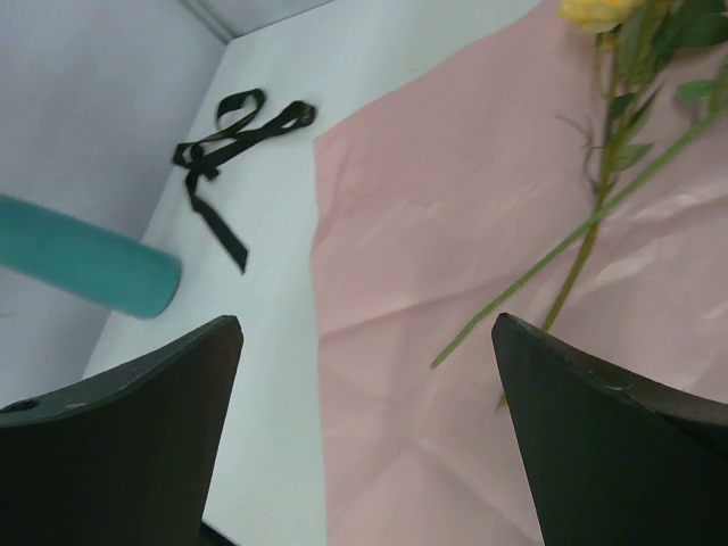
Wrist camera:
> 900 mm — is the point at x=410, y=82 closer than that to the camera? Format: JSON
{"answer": true}
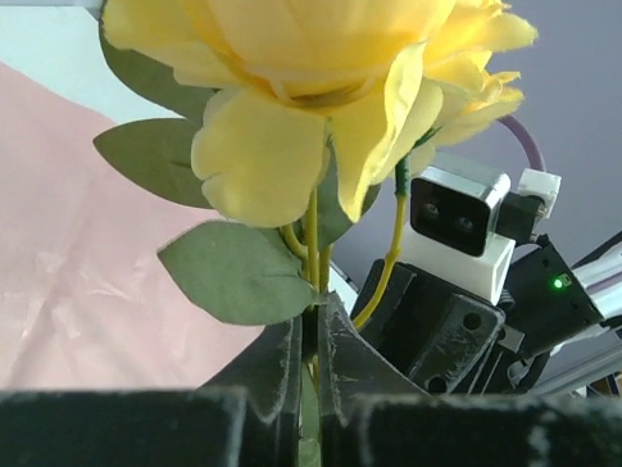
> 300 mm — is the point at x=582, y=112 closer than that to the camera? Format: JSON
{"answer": false}
